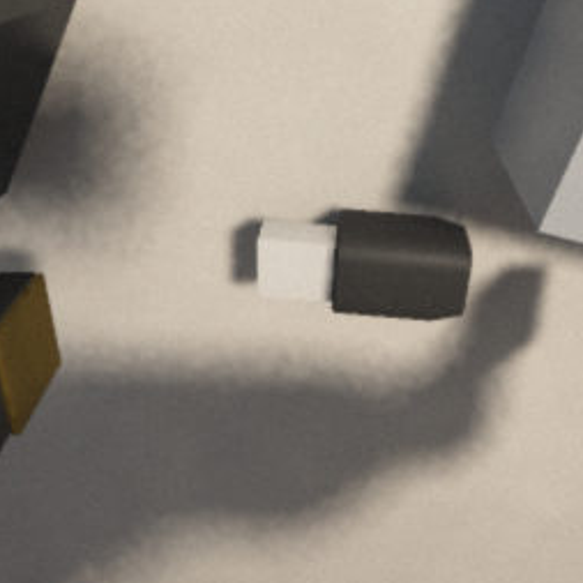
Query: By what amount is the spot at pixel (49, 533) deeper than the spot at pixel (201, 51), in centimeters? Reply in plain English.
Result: The spot at pixel (49, 533) is farther by 8.5 centimetres.
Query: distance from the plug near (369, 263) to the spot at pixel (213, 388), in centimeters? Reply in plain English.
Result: About 6.3 centimetres apart.
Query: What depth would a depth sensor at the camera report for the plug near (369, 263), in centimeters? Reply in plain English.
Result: I'd say 11.8 centimetres.
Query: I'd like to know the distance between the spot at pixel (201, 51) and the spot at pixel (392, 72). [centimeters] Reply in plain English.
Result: Close to 3.7 centimetres.
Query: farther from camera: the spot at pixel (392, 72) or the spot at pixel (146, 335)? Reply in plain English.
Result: The spot at pixel (146, 335) is further.
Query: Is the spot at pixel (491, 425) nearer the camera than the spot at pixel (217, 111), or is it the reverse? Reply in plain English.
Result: That would be the spot at pixel (217, 111).
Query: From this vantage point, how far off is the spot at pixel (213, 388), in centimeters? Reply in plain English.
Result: Looks like 16.3 centimetres.
